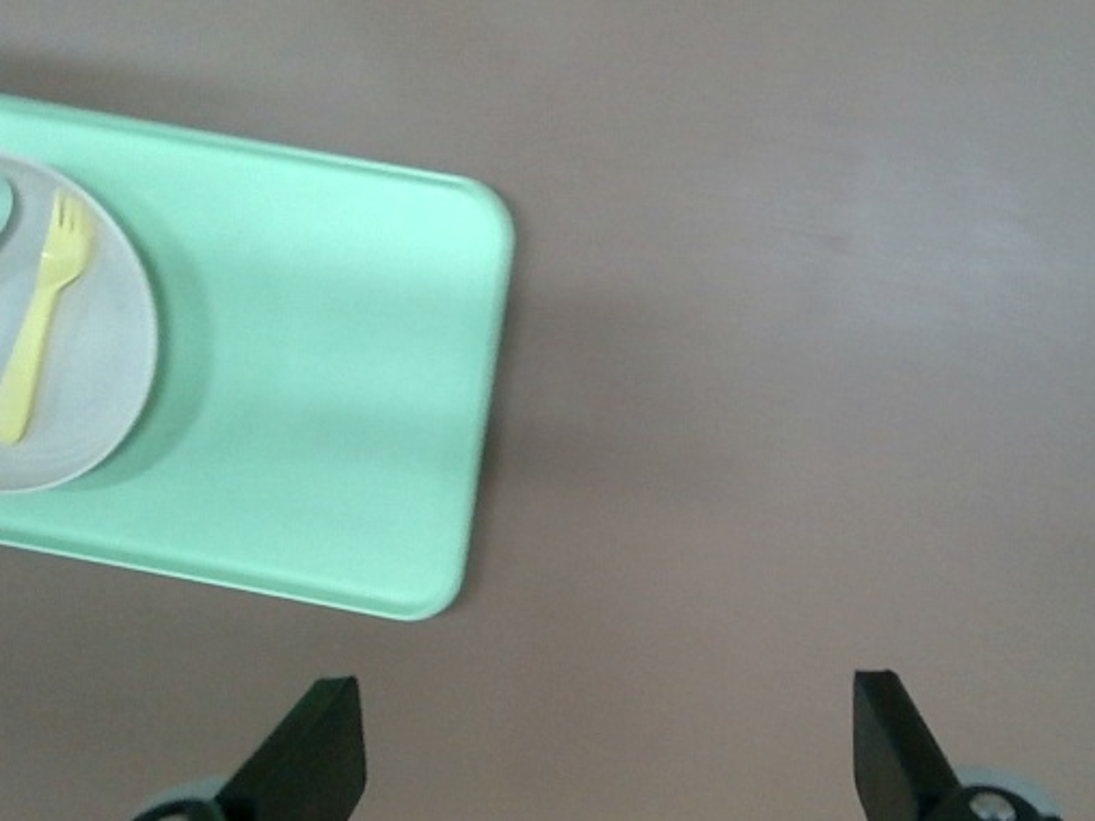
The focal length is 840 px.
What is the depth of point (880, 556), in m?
0.49
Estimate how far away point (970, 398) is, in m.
0.48
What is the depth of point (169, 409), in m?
0.50
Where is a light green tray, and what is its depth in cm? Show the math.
Location: (301, 456)
Edges: (172, 573), (249, 142)
Size in the image = sqrt((249 - 172)^2 + (573 - 142)^2) = 438 px
Physical size: about 26.5 cm
Depth = focal length * physical size / size in the image = 840 * 26.5 / 438 = 50.8 cm
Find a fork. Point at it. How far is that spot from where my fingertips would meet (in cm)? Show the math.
Where the fingertips would meet: at (609, 688), depth: about 16.4 cm
Fork: at (65, 251), depth: about 47.8 cm
Ahead = object depth - fingertip depth = 47.8 - 16.4 = 31.4 cm
Right of the fingertips: about -33.5 cm
Down from the fingertips: about -13.6 cm
Distance = sqrt(ahead^2 + right^2 + down^2) = sqrt(31.4^2 + (-33.5)^2 + (-13.6)^2) = 47.9 cm
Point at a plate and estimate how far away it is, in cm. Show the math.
Location: (104, 335)
Edges: (62, 178), (62, 482)
Size in the image = 482 - 178 = 304 px
Physical size: about 17.8 cm
Depth = focal length * physical size / size in the image = 840 * 17.8 / 304 = 49.2 cm
